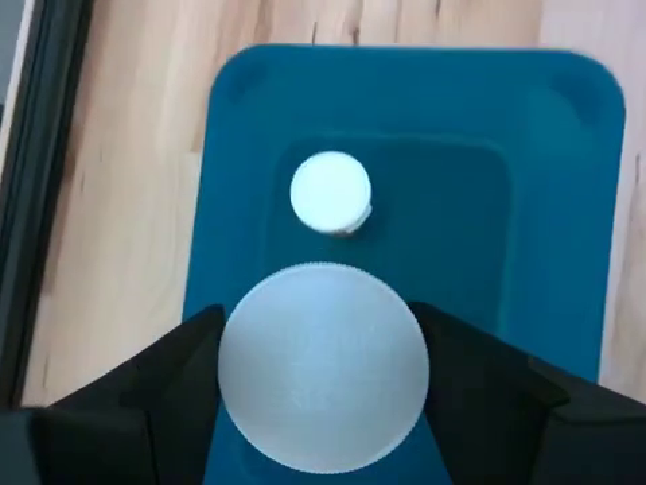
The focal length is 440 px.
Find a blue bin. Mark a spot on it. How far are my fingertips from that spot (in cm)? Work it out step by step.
Where the fingertips would meet: at (313, 323), depth: about 11.0 cm
Blue bin: at (479, 130), depth: about 18.2 cm
Ahead = object depth - fingertip depth = 18.2 - 11.0 = 7.2 cm
Right of the fingertips: about 7.7 cm
Down from the fingertips: about -6.8 cm
Straight-line distance = sqrt(ahead^2 + right^2 + down^2) = sqrt(7.2^2 + 7.7^2 + (-6.8)^2) = 12.5 cm
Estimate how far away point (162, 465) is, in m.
0.064
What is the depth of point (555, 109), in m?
0.148
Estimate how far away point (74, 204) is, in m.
0.239
